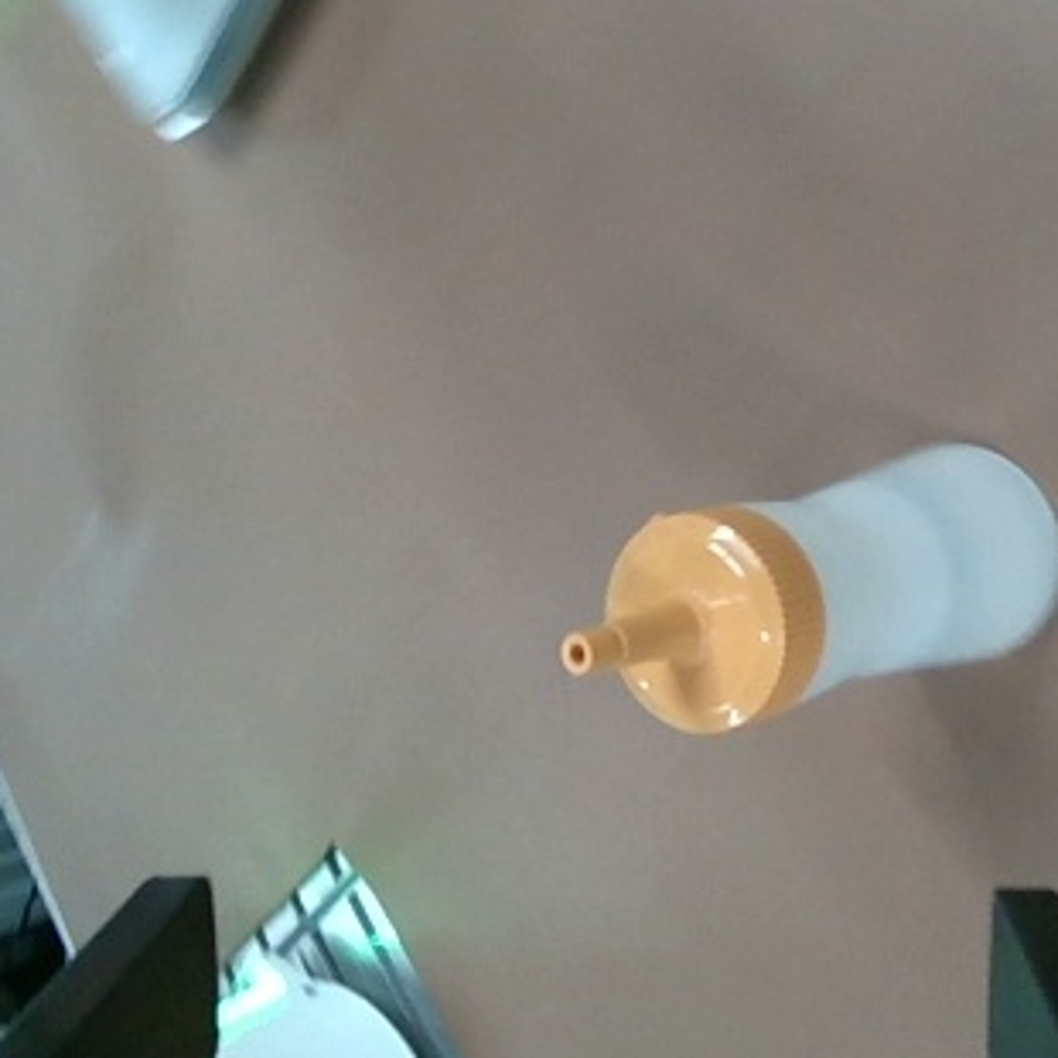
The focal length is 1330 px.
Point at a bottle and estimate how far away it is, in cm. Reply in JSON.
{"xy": [916, 564], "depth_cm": 35.8}
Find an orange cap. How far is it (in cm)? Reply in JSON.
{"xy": [711, 633], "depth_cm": 30.7}
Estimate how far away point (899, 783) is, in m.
0.461
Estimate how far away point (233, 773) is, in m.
0.688
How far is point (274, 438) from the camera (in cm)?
65.4
